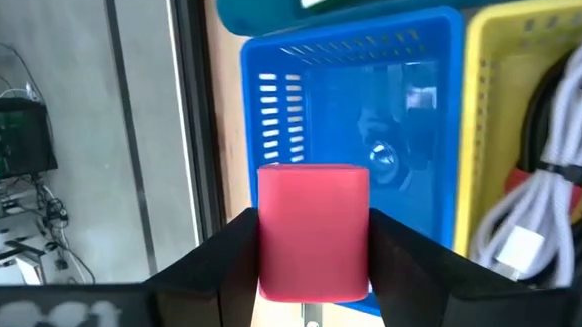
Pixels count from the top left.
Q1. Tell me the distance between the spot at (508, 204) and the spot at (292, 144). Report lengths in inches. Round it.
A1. 5 inches

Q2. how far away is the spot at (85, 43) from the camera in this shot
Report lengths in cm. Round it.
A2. 180 centimetres

